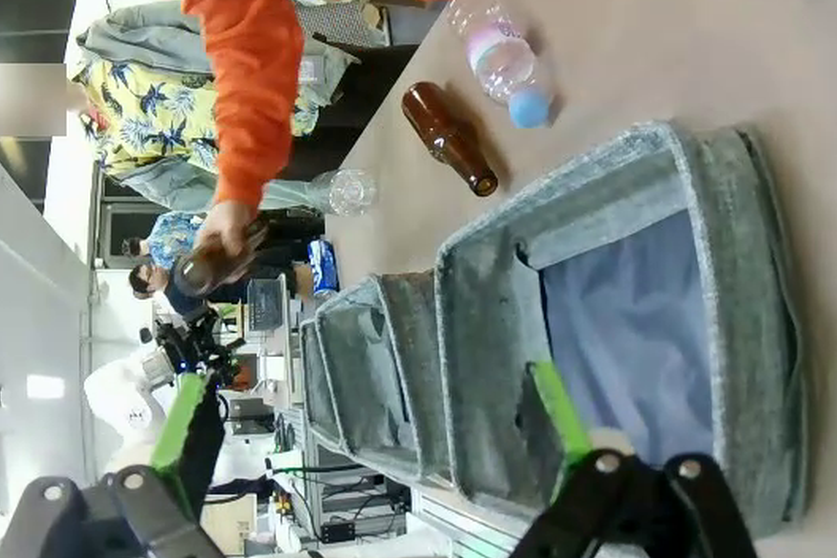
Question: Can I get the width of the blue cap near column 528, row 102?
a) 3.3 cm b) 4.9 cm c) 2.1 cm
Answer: a)

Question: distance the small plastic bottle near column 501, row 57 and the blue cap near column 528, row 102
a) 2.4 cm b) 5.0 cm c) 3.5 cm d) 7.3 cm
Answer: b)

